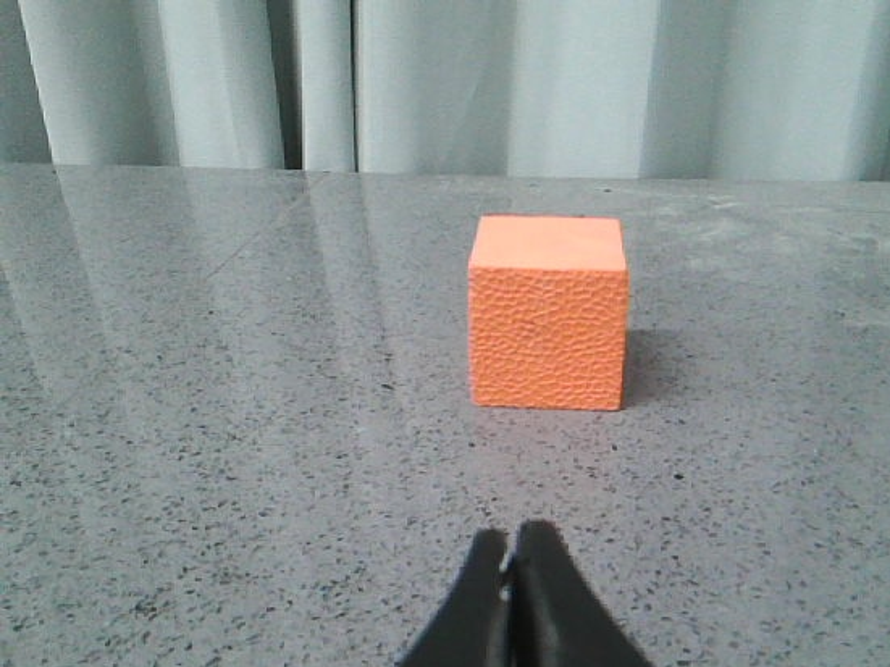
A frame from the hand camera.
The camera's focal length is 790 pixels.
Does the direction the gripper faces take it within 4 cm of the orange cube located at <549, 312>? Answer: Yes
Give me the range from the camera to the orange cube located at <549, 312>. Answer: 29.7 cm
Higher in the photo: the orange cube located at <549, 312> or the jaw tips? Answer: The orange cube located at <549, 312>
